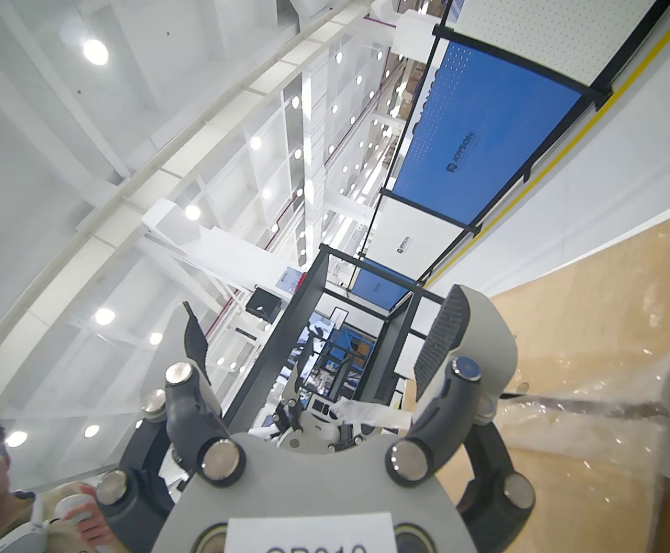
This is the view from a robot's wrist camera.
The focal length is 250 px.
how much farther is the spot at 495,202 compared to the spot at 304,443
Measure in metres. Tell me briefly. -> 2.07 meters more distance.
how much farther is the spot at 445,178 compared to the spot at 515,146
Measure in metres. Tell me briefly. -> 0.54 meters more distance.
how much farther is the spot at 462,199 compared to the spot at 510,252
Measure in metres. Tell me briefly. -> 0.68 meters more distance.
distance camera the spot at 569,533
Measure in metres. Tell me briefly. -> About 0.23 meters.
Find the distance between the spot at 510,252 and the spot at 495,202. Measure in metres. Tell me briefly. -> About 0.76 meters.
